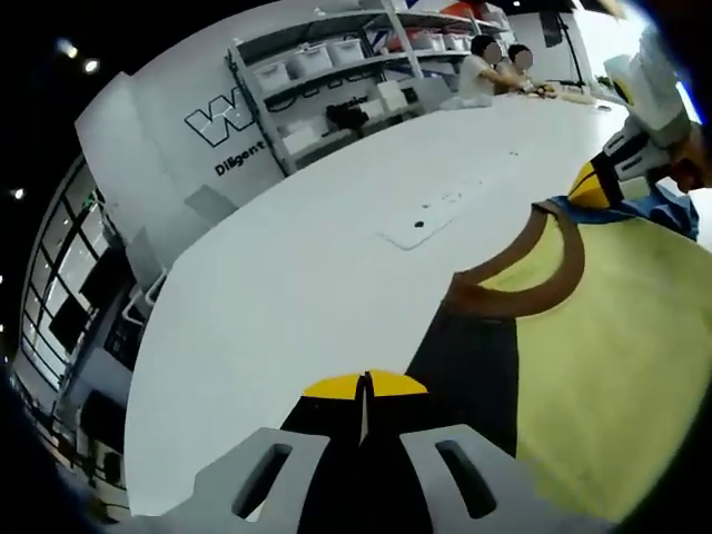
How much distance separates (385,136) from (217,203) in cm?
134.2

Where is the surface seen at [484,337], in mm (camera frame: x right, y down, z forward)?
(70, 40, 117)

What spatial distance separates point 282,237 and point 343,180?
17.3 cm

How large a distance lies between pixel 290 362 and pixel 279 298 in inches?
3.15

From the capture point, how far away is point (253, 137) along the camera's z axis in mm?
1859

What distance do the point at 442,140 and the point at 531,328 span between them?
0.449m

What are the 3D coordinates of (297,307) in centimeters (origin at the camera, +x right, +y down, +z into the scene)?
(-5.7, 3.6, 20.2)

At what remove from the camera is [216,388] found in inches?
6.28

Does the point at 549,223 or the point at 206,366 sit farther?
the point at 206,366

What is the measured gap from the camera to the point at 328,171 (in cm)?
53.3

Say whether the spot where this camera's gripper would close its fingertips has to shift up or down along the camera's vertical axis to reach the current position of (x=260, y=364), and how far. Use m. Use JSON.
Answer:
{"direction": "down", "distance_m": 0.028}

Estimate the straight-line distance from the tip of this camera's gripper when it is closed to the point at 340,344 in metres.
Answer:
0.035

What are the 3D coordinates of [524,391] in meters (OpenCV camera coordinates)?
(0.081, 0.062, 0.084)

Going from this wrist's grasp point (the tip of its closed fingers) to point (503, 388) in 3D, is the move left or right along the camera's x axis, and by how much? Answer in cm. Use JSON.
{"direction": "right", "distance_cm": 7.3}

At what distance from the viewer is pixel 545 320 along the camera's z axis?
10.4cm

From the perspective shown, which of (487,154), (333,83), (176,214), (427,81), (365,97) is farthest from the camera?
(365,97)

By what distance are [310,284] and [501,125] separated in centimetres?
56.1

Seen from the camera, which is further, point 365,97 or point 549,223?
point 365,97

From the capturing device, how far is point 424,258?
18.9 centimetres

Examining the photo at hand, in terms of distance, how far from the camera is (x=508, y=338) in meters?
0.109

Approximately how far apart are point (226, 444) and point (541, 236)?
292 mm

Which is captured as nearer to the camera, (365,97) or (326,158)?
(326,158)

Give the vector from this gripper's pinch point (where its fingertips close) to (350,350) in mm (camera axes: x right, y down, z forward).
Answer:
(-4, 5, 25)

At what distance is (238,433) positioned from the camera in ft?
0.399

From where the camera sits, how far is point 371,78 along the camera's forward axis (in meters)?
2.111

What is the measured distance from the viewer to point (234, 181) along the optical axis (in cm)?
193.9

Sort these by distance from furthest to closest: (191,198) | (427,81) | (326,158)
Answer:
(427,81), (191,198), (326,158)
